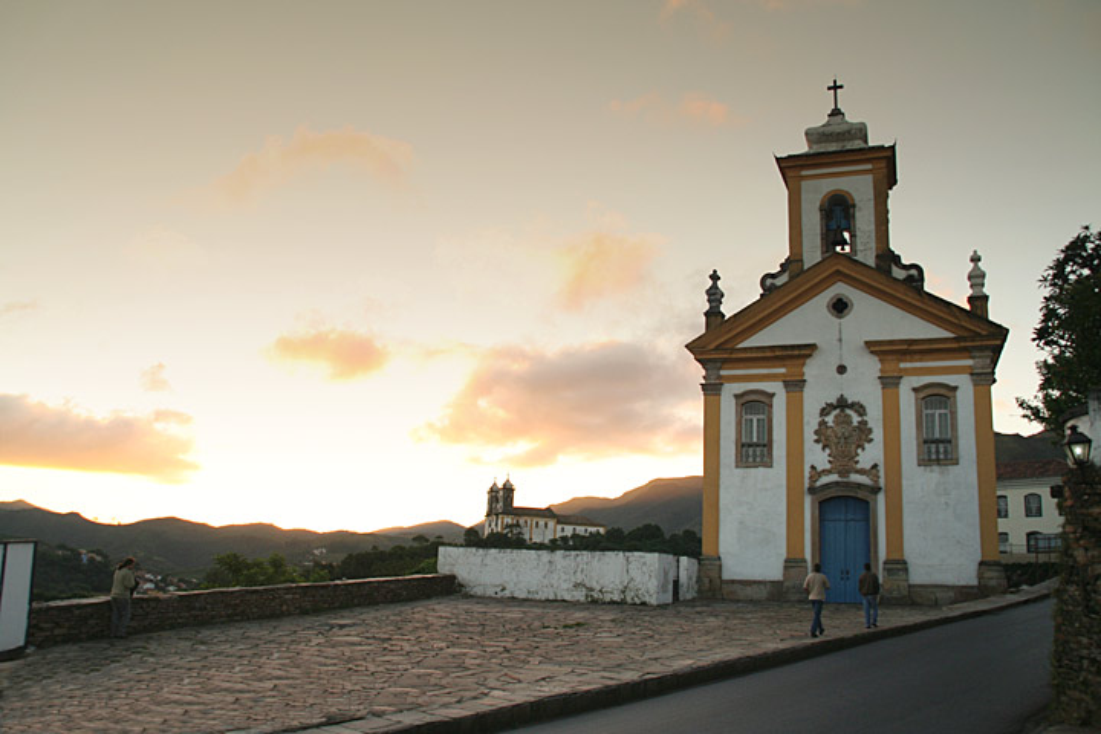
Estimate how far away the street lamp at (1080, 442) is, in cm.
745.7
